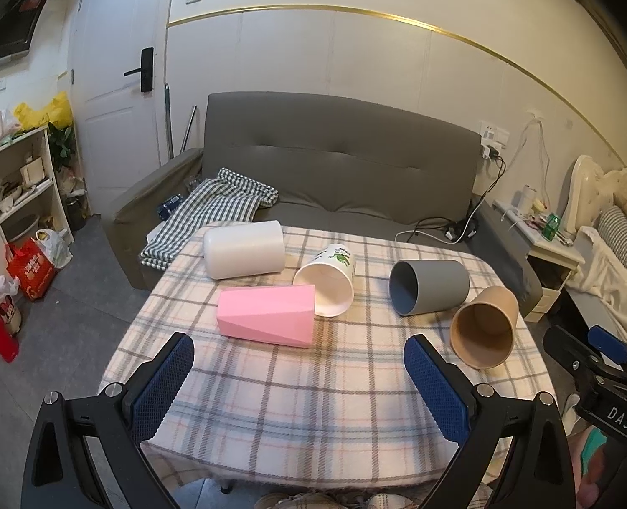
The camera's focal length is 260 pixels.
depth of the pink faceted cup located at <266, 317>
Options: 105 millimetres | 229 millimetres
229 millimetres
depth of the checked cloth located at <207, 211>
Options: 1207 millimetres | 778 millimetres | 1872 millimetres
778 millimetres
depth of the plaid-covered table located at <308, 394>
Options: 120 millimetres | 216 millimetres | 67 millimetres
216 millimetres
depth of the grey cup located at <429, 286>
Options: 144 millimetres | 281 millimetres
281 millimetres
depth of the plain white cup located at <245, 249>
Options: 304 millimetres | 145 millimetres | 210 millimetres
304 millimetres
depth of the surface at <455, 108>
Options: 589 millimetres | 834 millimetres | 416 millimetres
834 millimetres
